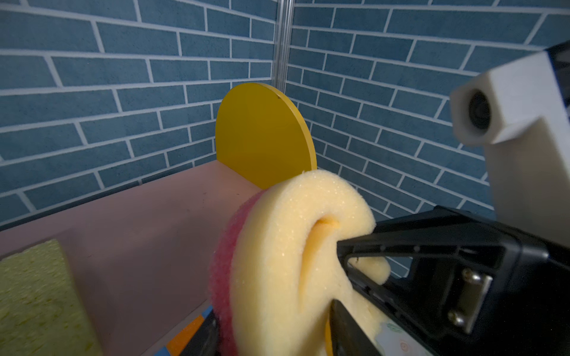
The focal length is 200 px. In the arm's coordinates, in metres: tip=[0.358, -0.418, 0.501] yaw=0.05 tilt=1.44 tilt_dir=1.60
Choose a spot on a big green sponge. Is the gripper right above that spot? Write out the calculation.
Big green sponge: pixel (44, 320)
Going straight down, the gripper lands at: (275, 310)
Offset right in the image ≈ -0.152 m
Offset up in the image ≈ 0.022 m (measured parallel to the ground, though from here the point appears below the landing spot)
Image right, in the arm's axes = (cos(yaw), sin(yaw)) = (cos(0.05), sin(0.05)) = (0.999, 0.050)
Image up, in the arm's axes = (-sin(yaw), cos(yaw)) = (-0.050, 0.999)
Move = offset right × image right + offset up × image up = -0.152 × (0.999, 0.050) + 0.022 × (-0.050, 0.999) = (-0.153, 0.014) m
New position = tip + move = (0.358, -0.418) + (-0.153, 0.014) = (0.205, -0.404) m
Distance to move = √((-0.153)² + 0.014²) = 0.154 m
Lined up (within 0.02 m)? 0.154 ≥ 0.02, so no
